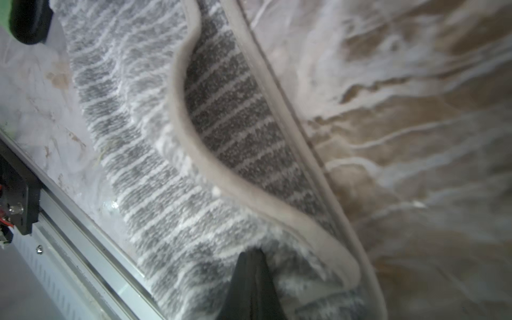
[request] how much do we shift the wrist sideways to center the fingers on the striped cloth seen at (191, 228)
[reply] Left by 3.4 cm.
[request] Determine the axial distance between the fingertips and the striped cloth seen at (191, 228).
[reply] 0.9 cm.
